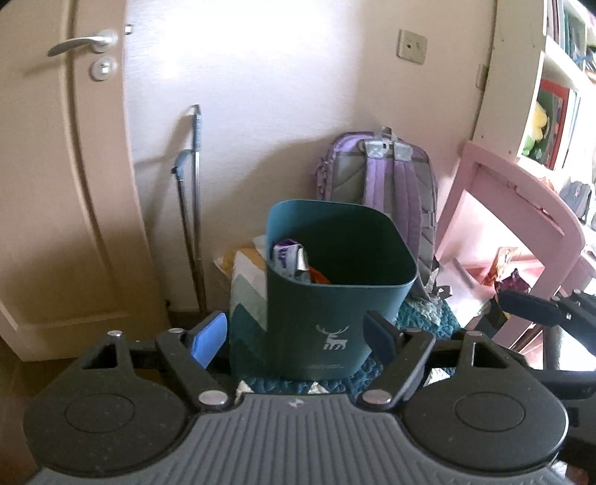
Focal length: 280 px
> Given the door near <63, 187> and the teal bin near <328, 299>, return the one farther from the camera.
The door is farther.
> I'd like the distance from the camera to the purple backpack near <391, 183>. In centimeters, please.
The camera is 65.2cm from the purple backpack near <391, 183>.
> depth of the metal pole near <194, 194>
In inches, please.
Maybe 26.3in.
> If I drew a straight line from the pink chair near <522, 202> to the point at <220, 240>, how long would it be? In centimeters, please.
About 87.0cm apart.
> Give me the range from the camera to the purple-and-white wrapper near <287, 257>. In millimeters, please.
The depth is 492mm.
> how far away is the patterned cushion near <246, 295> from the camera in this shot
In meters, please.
Estimated at 0.684m.
